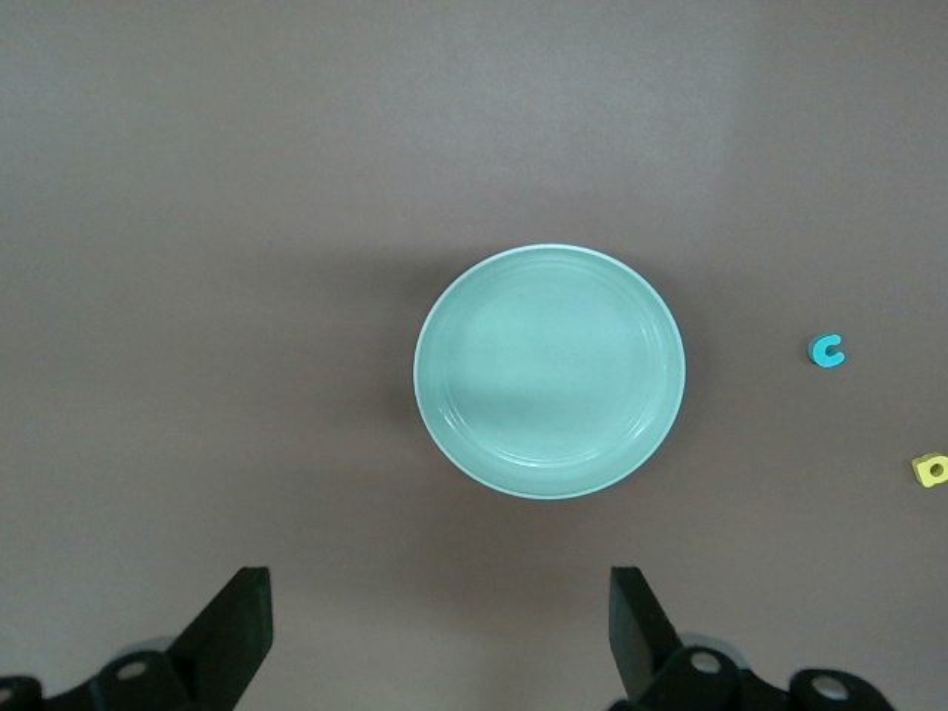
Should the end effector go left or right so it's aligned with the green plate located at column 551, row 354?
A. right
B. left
A. right

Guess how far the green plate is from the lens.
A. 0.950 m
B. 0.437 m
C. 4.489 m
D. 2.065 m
B. 0.437 m

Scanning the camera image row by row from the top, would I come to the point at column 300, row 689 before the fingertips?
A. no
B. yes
A. no

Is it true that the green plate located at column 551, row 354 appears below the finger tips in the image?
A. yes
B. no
B. no

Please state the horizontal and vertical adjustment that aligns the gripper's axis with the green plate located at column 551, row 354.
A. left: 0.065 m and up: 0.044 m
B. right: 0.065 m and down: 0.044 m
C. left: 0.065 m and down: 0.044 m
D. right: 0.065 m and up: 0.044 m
D. right: 0.065 m and up: 0.044 m

